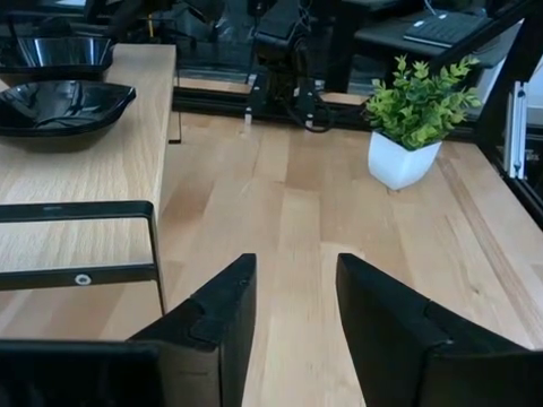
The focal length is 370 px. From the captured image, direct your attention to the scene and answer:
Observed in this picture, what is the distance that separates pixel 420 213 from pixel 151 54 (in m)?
0.393

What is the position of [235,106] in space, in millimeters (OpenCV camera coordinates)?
(-66, -176, 667)

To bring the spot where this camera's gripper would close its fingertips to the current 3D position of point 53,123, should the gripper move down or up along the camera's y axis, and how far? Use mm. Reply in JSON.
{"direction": "up", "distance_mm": 73}

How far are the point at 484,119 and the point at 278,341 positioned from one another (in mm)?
544

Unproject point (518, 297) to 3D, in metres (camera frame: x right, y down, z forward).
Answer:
(0.250, 0.096, 0.380)

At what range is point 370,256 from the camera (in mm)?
410

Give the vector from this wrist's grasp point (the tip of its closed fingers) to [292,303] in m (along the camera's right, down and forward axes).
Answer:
(0.014, 0.074, 0.237)

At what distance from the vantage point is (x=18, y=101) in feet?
0.803

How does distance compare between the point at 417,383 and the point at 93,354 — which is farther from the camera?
the point at 417,383

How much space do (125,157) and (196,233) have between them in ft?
0.578

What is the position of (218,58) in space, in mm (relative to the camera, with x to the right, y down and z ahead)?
(-512, -1399, 3513)

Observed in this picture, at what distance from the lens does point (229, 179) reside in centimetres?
50.6

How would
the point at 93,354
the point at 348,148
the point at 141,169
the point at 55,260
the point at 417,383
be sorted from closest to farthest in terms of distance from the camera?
1. the point at 93,354
2. the point at 417,383
3. the point at 55,260
4. the point at 141,169
5. the point at 348,148

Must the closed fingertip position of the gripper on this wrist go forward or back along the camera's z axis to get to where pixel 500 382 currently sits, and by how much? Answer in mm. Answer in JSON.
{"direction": "back", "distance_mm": 64}

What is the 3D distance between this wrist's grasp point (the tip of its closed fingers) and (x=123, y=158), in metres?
0.184

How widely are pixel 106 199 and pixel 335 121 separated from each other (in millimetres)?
515

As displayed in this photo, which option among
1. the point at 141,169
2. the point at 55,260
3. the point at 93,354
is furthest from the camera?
the point at 141,169

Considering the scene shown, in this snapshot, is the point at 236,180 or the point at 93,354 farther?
the point at 236,180

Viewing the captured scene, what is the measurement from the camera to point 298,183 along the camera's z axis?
513 mm

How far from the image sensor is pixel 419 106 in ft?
1.455

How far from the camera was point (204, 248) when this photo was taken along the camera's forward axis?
1.297ft

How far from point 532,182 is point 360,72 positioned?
0.560 meters

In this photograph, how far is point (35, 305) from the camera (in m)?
0.314

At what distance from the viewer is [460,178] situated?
1.845 ft

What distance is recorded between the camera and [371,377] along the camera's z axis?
8.2 centimetres

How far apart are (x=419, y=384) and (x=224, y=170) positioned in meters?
0.476
